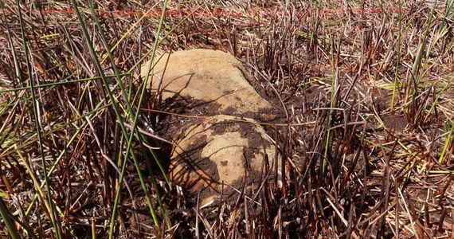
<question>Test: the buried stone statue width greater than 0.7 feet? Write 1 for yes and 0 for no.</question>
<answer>1</answer>
